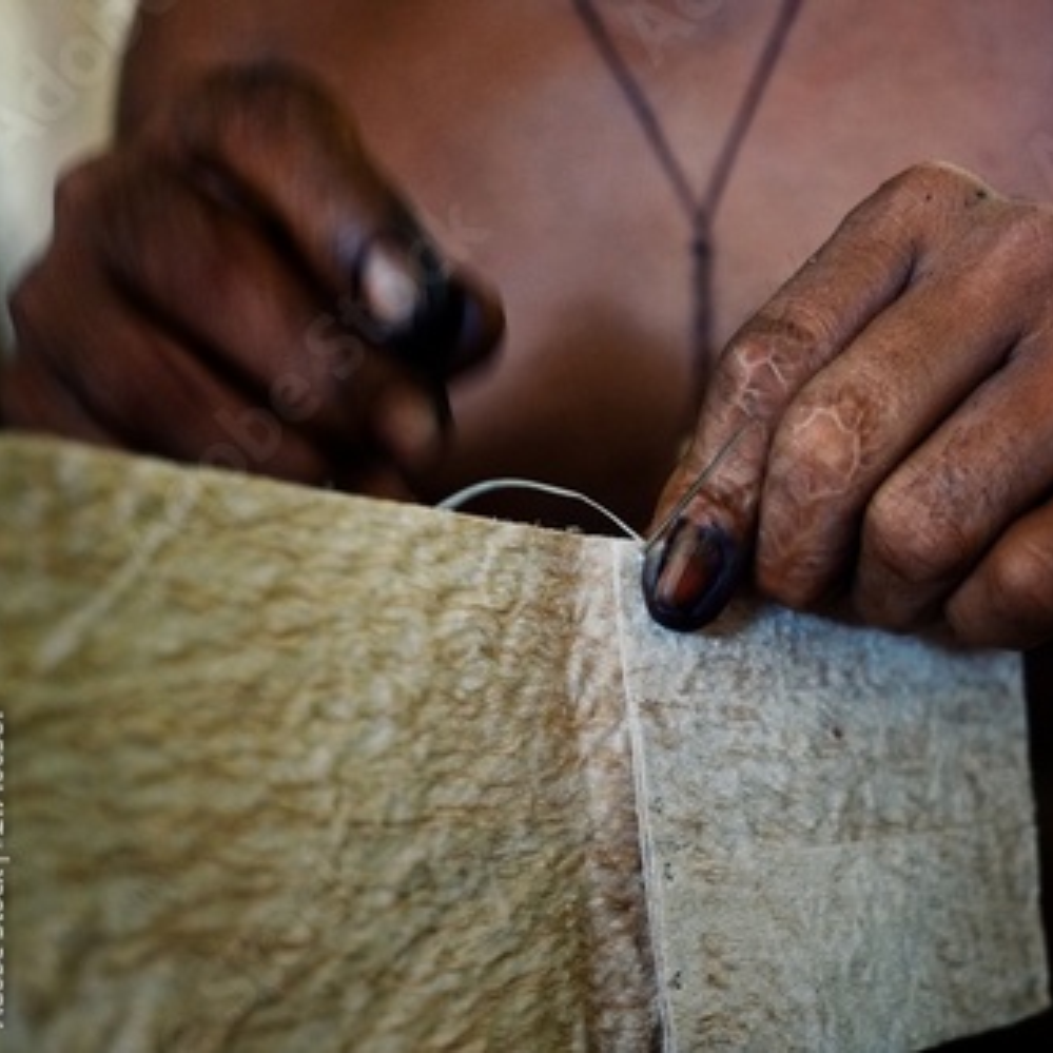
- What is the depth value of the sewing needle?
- 44.7 centimetres
